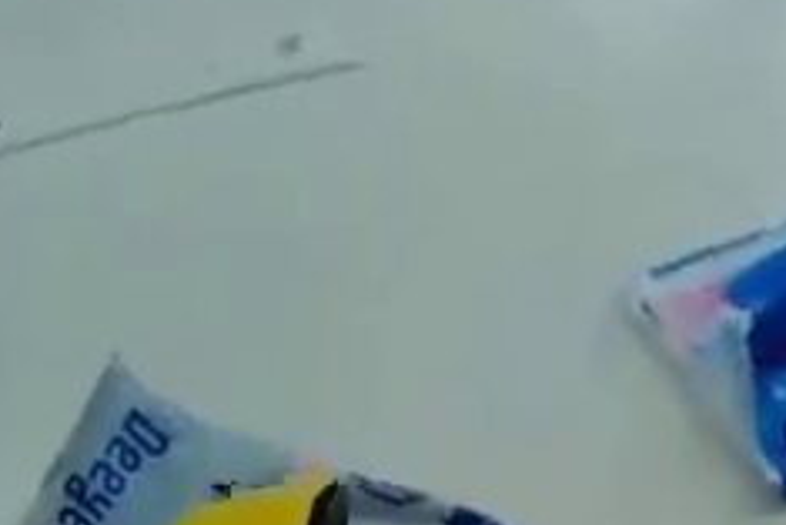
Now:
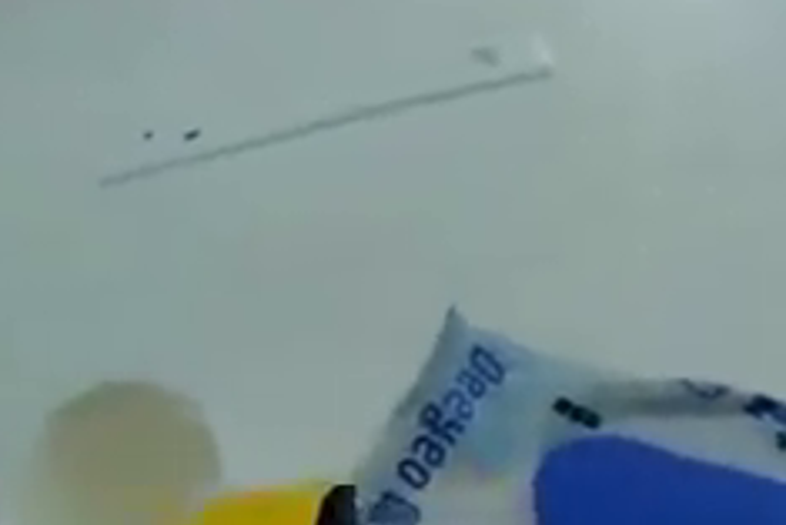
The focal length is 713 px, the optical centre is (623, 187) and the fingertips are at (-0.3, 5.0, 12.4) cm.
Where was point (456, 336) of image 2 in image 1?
[109, 398]
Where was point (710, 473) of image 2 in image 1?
out of view
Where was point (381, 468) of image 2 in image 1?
out of view
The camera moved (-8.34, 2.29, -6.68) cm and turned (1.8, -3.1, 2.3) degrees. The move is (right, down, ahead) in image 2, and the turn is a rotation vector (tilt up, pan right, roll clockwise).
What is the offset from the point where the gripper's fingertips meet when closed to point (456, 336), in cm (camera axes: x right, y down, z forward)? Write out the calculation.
Same point in image 1: (109, 398)
Lens distortion: too large to triangulate
Depth ≈ 24.0 cm
Right of the camera ≈ -5.8 cm
Down from the camera ≈ 5.2 cm
Offset = (right, down, depth) − fingertips = (-5.8, 5.2, 24.0) − (-0.3, 5.0, 12.4) = (-5.5, 0.2, 11.6) cm
Between the fingers? no
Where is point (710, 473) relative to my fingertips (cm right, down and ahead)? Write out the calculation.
Same point in image 1: out of view, so can't triangulate
Depth ≈ 22.5 cm
Right of the camera ≈ 2.9 cm
Down from the camera ≈ 9.6 cm
Offset = (right, down, depth) − fingertips = (2.9, 9.6, 22.5) − (-0.3, 5.0, 12.4) = (3.2, 4.6, 10.1) cm
Between the fingers? no
